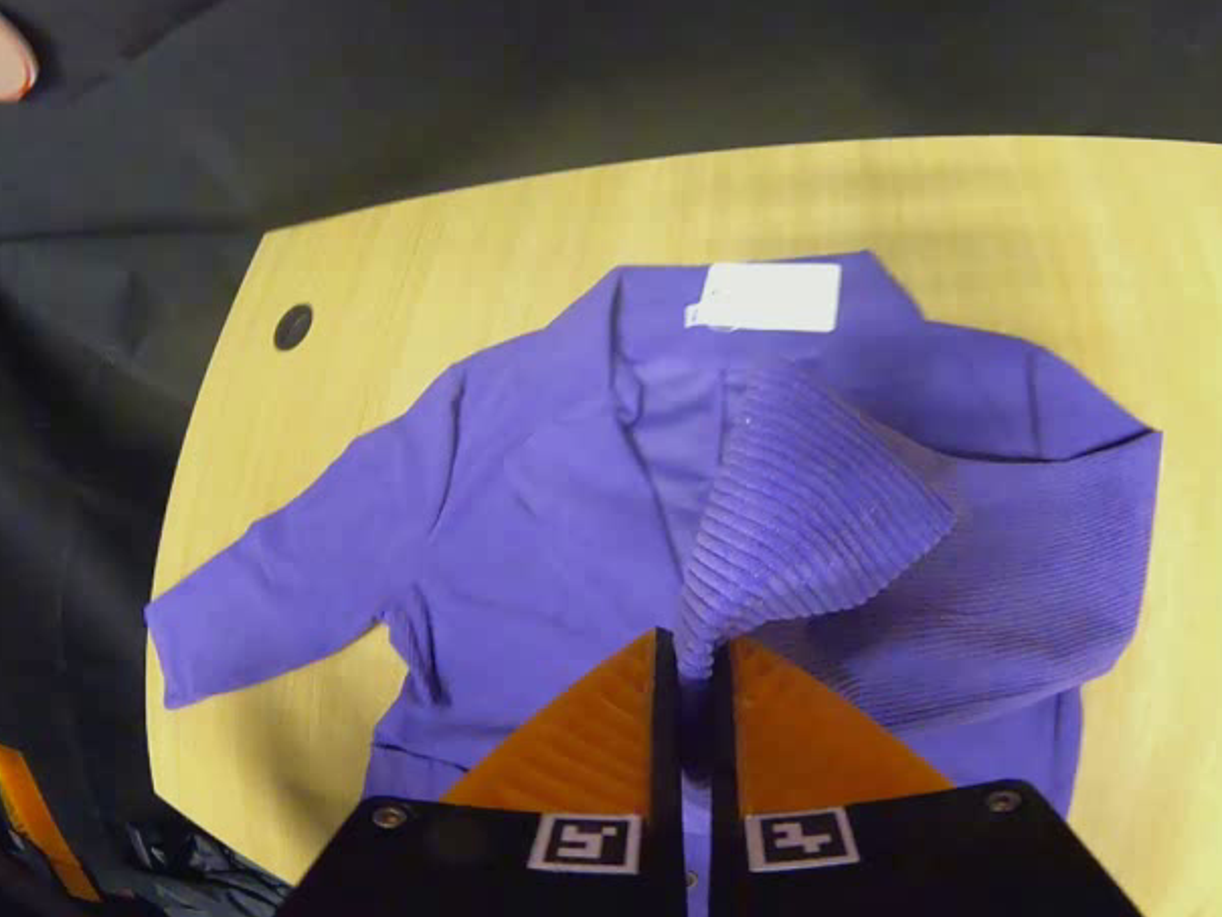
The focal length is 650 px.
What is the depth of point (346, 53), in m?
0.327
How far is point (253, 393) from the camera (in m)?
0.537
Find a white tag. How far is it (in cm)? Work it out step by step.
Position in the image: (759, 294)
Edge pixels: (701, 298), (838, 298)
Span in the image = 838 - 701 = 137 px
Real span ≈ 8.9 cm
Depth = focal length * real span / span in the image = 650 * 8.9 / 137 = 42.2 cm
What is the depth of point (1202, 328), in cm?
31.8
